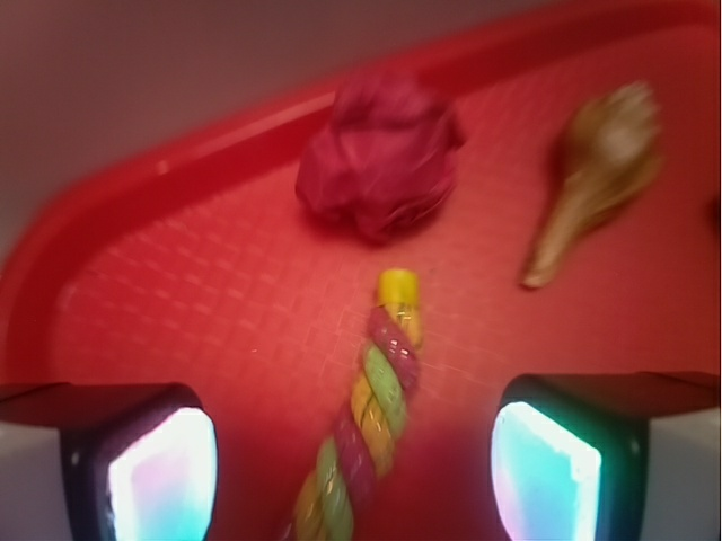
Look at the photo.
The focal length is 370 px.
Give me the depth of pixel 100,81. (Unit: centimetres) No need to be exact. 12 cm.
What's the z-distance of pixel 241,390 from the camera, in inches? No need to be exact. 5 in.
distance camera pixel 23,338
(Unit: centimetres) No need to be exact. 12 cm.
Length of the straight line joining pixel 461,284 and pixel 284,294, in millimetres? 63 mm.
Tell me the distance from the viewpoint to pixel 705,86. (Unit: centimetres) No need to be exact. 16 cm.
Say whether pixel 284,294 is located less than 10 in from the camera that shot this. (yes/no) Yes.
